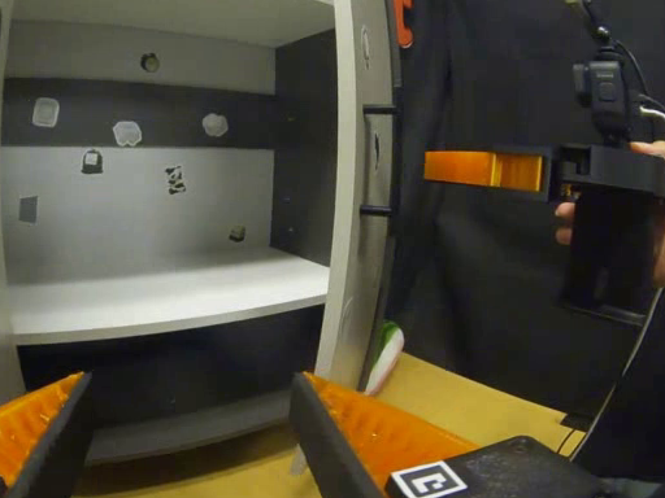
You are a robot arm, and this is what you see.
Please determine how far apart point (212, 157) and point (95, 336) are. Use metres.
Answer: Approx. 0.409m
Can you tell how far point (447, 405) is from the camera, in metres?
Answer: Approx. 0.791m
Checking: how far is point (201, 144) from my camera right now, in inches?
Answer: Approx. 24.8in
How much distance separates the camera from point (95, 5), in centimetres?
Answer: Approx. 39.1cm
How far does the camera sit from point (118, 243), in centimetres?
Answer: Approx. 57.4cm
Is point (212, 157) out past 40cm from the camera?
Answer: Yes
